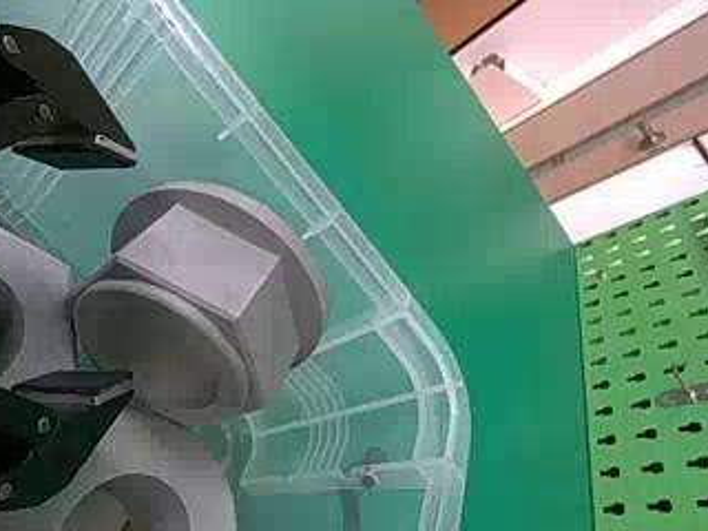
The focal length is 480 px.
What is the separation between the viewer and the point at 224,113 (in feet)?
0.548

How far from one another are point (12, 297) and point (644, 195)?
1.404m

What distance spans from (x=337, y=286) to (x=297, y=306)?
0.019 meters

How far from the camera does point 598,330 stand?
0.827m

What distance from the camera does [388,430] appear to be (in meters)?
0.208

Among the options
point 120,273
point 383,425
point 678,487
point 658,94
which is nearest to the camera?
point 120,273

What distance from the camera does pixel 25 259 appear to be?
0.174 meters

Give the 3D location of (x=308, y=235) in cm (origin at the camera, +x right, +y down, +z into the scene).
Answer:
(-1.7, -1.1, 18.3)

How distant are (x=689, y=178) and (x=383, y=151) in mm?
999

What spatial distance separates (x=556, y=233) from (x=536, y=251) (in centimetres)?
17.5

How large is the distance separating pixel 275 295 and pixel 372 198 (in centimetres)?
35.2

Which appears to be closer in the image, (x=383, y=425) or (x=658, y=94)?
(x=383, y=425)

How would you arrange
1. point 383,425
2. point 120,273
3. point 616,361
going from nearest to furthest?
point 120,273 < point 383,425 < point 616,361

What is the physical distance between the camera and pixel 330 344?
0.702 feet

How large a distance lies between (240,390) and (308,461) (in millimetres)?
86

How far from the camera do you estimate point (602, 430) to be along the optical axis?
2.215ft

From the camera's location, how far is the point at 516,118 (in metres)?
2.424

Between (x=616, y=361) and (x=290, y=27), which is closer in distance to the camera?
(x=290, y=27)

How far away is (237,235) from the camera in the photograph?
0.577 ft

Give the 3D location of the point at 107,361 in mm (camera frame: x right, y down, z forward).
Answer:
(-94, 37, 179)

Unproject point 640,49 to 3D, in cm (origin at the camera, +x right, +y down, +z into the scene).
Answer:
(115.3, -87.1, 195.2)

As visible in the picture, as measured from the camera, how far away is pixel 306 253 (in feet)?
0.596
